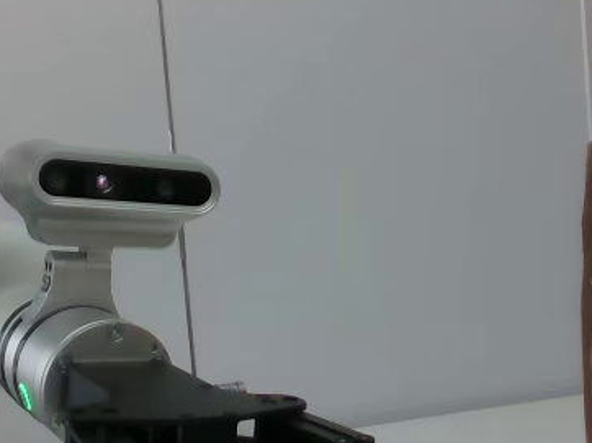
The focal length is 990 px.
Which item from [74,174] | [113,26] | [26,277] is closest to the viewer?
[74,174]

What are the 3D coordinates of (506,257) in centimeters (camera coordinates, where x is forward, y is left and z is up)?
(92.7, -19.7, -3.4)

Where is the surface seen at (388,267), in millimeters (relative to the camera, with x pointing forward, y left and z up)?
(905, -85, -42)

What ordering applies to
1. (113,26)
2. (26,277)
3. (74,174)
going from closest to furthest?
(74,174)
(26,277)
(113,26)

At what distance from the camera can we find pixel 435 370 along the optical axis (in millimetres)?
920

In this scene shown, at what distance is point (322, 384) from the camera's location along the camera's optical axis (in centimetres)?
89.8

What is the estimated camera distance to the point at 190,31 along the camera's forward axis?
85.4 centimetres

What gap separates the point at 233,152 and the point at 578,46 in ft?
1.111

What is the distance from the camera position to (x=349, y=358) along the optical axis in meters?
0.902

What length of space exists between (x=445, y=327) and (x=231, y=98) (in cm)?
29.0

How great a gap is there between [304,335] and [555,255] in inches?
9.87

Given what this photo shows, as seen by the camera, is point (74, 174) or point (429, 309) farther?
point (429, 309)

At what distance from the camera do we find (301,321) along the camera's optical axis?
0.890 metres

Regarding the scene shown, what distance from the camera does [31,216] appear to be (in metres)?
0.413

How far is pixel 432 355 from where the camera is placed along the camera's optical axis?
36.18 inches

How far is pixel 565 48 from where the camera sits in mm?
924

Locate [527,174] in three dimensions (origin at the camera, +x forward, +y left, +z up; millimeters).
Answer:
(926, -216, 44)

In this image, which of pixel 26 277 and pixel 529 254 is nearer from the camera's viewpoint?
pixel 26 277

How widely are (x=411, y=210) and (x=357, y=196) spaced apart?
0.053 metres

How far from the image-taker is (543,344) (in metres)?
0.938

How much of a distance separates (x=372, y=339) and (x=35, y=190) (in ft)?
1.800

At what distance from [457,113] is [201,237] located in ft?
0.855

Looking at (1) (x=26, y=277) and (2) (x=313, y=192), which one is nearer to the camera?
(1) (x=26, y=277)
